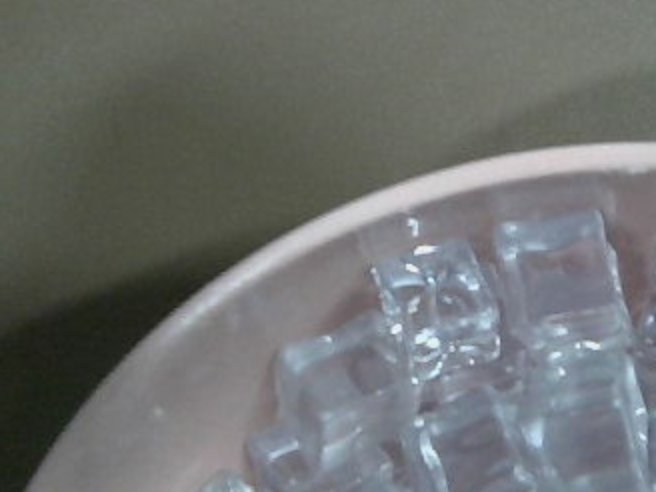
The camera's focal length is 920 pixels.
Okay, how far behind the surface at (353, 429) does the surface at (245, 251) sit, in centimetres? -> 4.7 cm
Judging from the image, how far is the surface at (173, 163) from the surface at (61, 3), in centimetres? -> 4.7 cm
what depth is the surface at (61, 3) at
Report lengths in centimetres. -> 23.2 cm
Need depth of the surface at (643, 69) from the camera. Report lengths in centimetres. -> 21.1 cm
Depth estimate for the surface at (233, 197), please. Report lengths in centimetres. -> 23.0 cm
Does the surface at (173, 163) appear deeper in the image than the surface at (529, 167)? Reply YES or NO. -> YES
